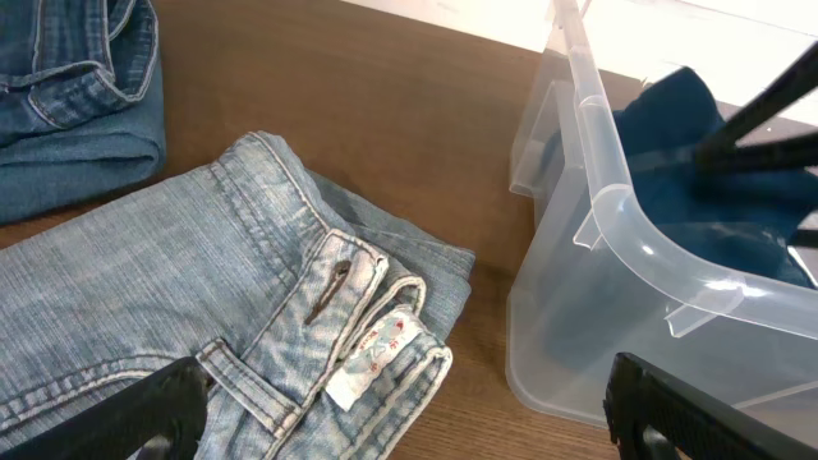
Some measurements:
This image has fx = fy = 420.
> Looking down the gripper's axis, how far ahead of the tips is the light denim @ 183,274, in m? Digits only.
0.092
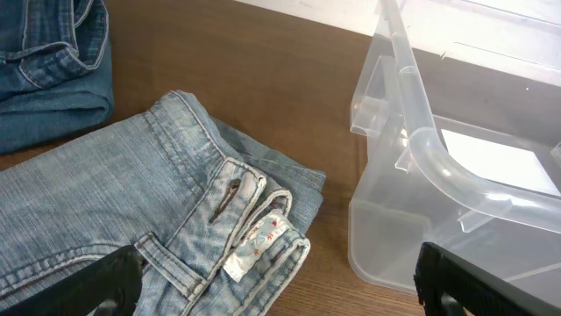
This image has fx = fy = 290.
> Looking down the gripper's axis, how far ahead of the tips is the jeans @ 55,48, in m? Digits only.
0.176
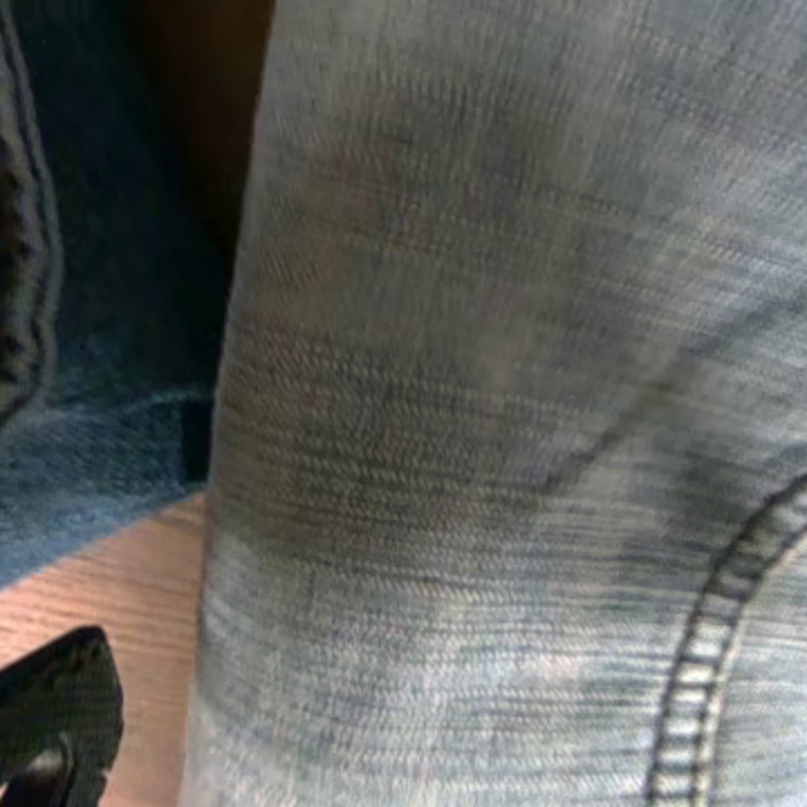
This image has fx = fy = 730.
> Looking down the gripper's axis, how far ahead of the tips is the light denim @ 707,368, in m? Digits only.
0.014
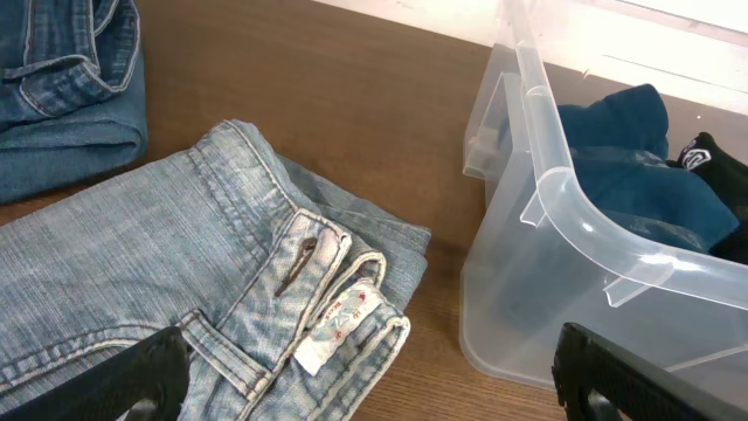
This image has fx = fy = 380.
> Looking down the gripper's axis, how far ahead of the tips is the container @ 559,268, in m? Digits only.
0.052
